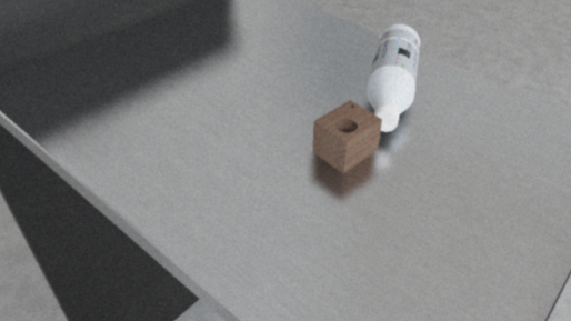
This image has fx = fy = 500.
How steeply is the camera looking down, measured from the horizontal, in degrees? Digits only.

43

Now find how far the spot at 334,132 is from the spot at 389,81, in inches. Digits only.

4.6

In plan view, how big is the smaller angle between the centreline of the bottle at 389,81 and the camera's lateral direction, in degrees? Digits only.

75

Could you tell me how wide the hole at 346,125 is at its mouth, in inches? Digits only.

1.0

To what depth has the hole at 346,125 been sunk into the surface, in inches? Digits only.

0.6

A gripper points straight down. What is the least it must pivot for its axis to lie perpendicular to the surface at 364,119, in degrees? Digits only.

0

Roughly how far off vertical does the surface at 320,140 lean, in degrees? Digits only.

0

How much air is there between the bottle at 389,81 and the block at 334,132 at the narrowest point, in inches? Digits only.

0.3

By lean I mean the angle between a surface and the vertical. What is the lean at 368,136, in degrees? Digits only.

1

